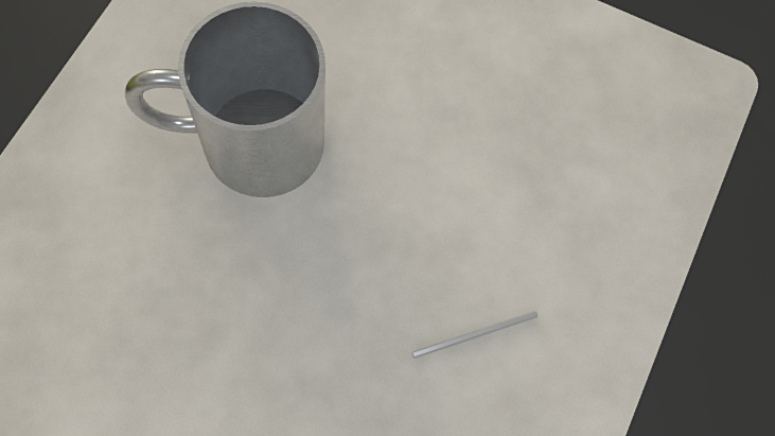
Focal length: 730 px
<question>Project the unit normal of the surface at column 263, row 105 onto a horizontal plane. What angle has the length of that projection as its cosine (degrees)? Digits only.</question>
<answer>90</answer>
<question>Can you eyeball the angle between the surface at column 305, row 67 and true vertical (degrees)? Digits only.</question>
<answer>0</answer>
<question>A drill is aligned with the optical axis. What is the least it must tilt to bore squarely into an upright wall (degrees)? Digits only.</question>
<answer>69</answer>
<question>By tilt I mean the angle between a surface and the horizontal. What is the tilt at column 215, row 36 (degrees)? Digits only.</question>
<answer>90</answer>
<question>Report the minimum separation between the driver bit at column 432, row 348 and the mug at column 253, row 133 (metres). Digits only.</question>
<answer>0.123</answer>
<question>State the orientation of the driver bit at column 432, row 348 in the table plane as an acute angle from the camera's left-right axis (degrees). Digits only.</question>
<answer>20</answer>
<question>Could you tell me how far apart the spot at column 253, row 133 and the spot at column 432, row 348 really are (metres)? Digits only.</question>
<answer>0.160</answer>
